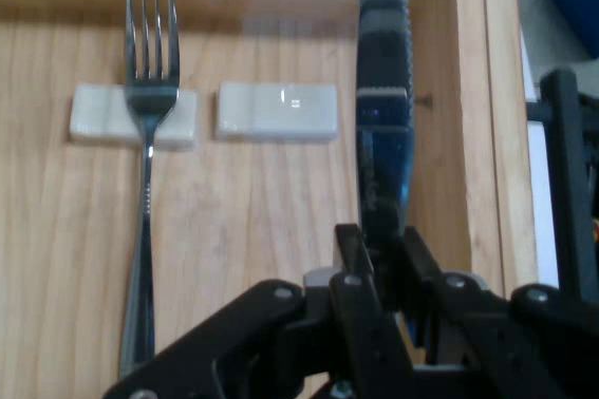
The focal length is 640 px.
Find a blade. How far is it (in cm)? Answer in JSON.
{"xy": [384, 118], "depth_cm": 17.2}
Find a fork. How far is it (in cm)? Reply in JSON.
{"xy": [151, 92], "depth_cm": 38.0}
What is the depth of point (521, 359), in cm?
10.4
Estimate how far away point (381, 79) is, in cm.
17.1
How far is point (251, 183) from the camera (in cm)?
39.5
